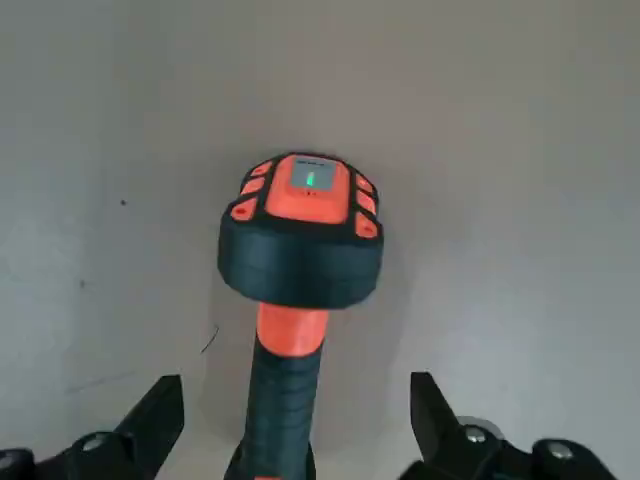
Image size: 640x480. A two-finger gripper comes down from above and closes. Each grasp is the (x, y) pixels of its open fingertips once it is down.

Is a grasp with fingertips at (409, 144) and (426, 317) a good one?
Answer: No

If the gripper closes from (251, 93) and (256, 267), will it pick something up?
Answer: No

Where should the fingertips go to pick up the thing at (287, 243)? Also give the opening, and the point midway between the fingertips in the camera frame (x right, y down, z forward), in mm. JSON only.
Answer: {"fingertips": [[202, 214], [405, 227]], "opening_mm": 89, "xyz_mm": [-7, -9, 169]}

